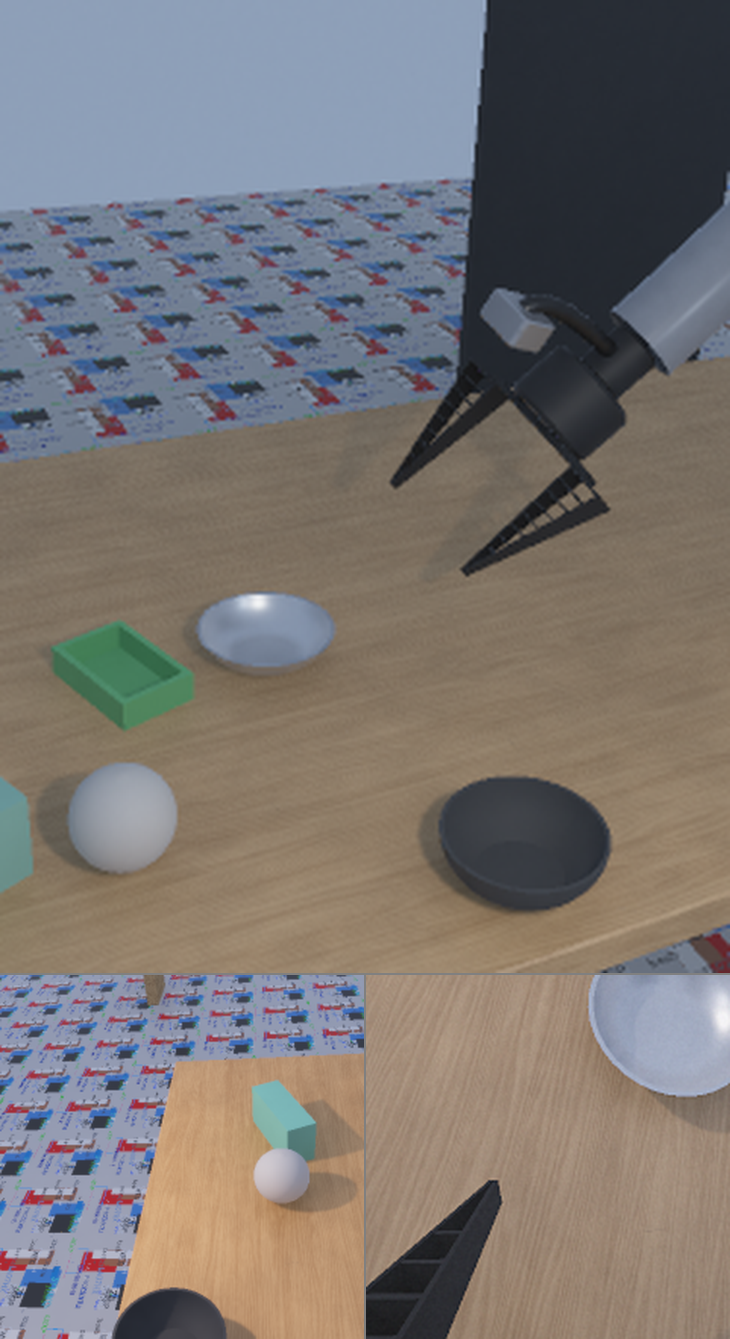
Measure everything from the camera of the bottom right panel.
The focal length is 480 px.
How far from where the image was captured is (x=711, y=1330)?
26.4 cm

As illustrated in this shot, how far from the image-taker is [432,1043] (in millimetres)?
286

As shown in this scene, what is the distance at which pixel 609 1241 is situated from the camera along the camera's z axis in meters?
0.270

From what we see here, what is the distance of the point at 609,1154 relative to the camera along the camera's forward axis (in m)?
0.280

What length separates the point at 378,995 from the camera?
0.949 feet
